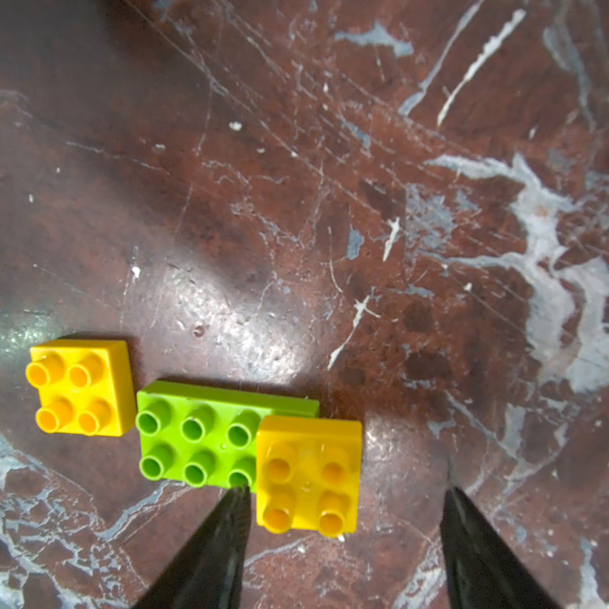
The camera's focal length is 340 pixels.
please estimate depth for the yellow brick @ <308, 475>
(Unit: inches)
4.0 in.
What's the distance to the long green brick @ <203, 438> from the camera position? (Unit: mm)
115 mm.
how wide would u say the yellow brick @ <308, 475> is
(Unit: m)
0.030 m.
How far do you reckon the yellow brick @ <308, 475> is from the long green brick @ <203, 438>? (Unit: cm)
4.0 cm.
